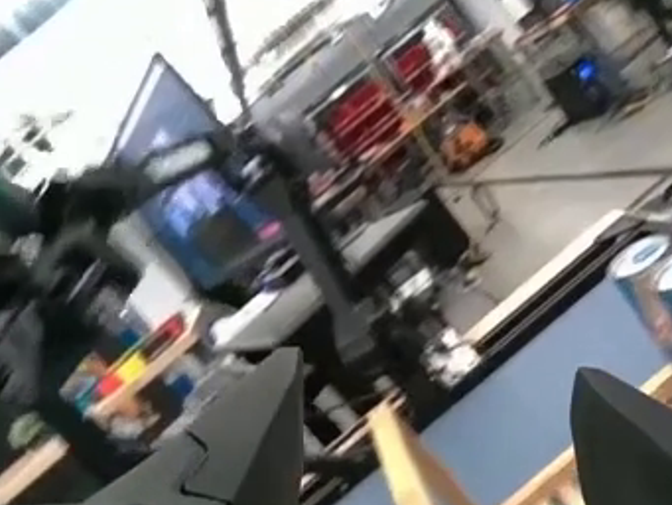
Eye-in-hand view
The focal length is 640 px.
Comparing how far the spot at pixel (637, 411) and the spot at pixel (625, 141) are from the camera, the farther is the spot at pixel (625, 141).
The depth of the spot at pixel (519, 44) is 16 feet.
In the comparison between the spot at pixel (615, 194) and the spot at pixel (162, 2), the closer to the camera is the spot at pixel (615, 194).
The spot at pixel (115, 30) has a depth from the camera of 13 feet.
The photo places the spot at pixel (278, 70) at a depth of 16 feet.
